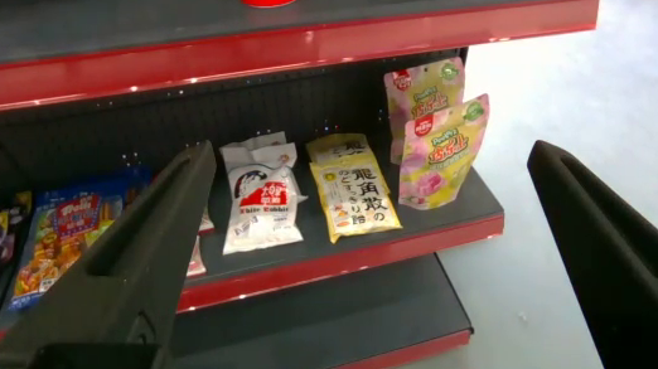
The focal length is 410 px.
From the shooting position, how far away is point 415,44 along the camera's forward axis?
0.445 meters

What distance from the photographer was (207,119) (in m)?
0.839

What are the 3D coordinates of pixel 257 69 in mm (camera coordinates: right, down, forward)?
(-71, -115, 414)

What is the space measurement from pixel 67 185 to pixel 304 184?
1.579ft

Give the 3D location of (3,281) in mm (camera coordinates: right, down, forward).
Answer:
(-546, 162, 712)

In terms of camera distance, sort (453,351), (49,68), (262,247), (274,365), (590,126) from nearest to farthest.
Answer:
(49,68)
(262,247)
(274,365)
(453,351)
(590,126)

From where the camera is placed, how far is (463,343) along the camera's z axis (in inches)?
44.38

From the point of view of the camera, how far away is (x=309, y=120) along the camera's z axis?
902 millimetres

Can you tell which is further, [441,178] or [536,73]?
[536,73]

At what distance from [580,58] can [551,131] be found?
0.709 metres

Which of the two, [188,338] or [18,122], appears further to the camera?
[188,338]

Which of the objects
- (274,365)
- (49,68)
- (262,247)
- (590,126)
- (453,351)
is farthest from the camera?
(590,126)

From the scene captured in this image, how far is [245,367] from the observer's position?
1.039 m

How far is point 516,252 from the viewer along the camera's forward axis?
4.795ft

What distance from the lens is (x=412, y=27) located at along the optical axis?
43.6 centimetres

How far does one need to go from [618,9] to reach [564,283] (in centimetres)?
236.1

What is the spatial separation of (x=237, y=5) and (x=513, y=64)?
87.57 inches

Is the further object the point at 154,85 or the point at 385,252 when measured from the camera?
the point at 385,252

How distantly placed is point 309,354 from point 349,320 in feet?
0.441

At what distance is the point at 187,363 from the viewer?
104.4cm

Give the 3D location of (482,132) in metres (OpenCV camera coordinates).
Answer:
(0.282, -0.095, 0.753)

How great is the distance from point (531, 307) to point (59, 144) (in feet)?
4.429

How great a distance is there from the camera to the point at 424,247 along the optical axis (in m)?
0.786
